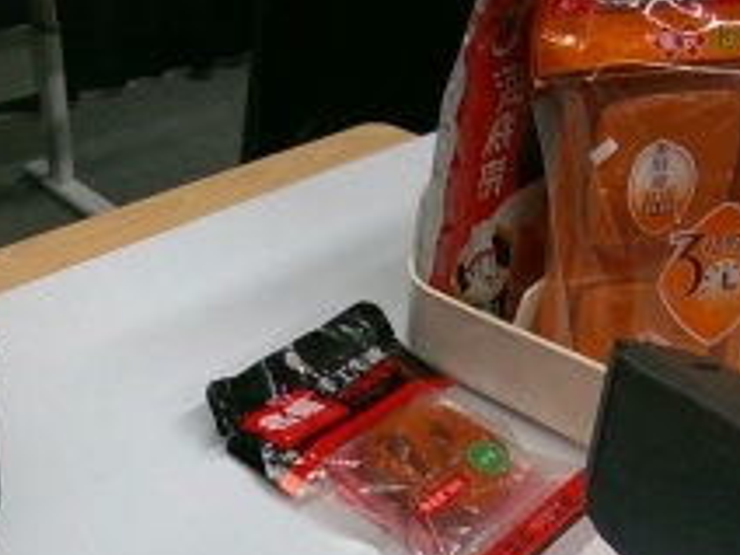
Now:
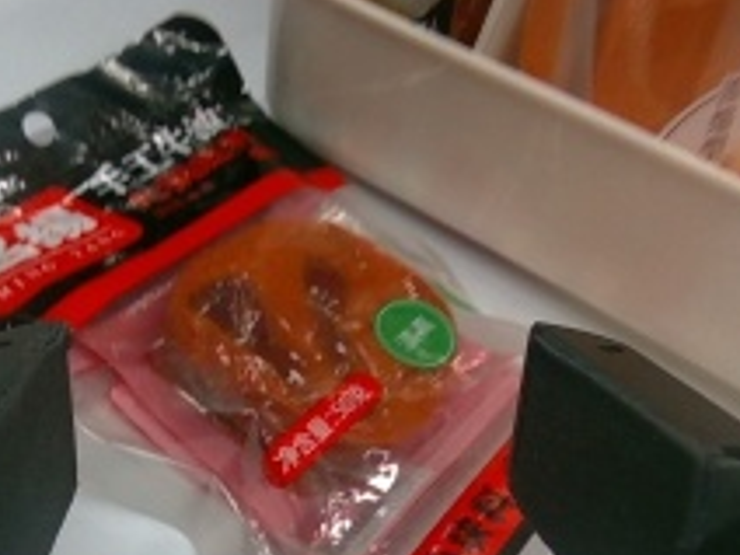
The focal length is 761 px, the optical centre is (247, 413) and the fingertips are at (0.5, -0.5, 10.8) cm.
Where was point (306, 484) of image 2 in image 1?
[435, 523]
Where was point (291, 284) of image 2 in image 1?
[425, 434]
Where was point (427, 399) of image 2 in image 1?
[495, 488]
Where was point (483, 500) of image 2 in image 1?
[524, 535]
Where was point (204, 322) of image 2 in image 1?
[384, 450]
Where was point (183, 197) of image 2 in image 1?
[366, 393]
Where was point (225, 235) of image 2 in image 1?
[390, 412]
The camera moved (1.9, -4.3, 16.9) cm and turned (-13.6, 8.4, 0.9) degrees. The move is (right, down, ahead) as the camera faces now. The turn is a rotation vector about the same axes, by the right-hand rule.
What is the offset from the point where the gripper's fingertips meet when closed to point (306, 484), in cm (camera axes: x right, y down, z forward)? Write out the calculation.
Same point in image 1: (435, 523)
Lens distortion: small
Corrected for the turn = (435, 523) rotated by (13.6, -8.4, -0.9) degrees = (319, 339)
Shift in y = 339 - 484 = -145 px
Pixels from centre = 339 - 413 = -74 px
Depth = (focal length · move down - pixels from centre · move ahead) / shift = (761 · (-4.3) - (-74) · 16.9) / (-145) = (-3272.3 - (-1250.6)) / (-145) = -2021.7 / (-145) = 13.9 cm
Right of the camera = (x - centre x) · depth / focal length = (306 - 247) · 13.9 / 761 = 1.1 cm
Down from the camera = (y - centre y) · depth / focal length = (484 - 413) · 13.9 / 761 = 1.3 cm
Offset = (right, down, depth) - fingertips = (1.1, 1.3, 13.9) - (0.5, -0.5, 10.8) = (0.6, 1.8, 3.1) cm
Between the fingers? no
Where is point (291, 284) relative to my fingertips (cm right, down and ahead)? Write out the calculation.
Same point in image 1: (425, 434)
Lens distortion: small
Corrected for the turn = (425, 434) rotated by (13.6, -8.4, -0.9) degrees = (311, 250)
Shift in y = 250 - 284 = -34 px
Pixels from centre = 250 - 413 = -163 px
Depth = (focal length · move down - pixels from centre · move ahead) / shift = (761 · (-4.3) - (-163) · 16.9) / (-34) = (-3272.3 - (-2754.7)) / (-34) = -517.6 / (-34) = 15.2 cm
Right of the camera = (x - centre x) · depth / focal length = (291 - 247) · 15.2 / 761 = 0.9 cm
Down from the camera = (y - centre y) · depth / focal length = (284 - 413) · 15.2 / 761 = -2.6 cm
Offset = (right, down, depth) - fingertips = (0.9, -2.6, 15.2) - (0.5, -0.5, 10.8) = (0.4, -2.1, 4.4) cm
Between the fingers? no
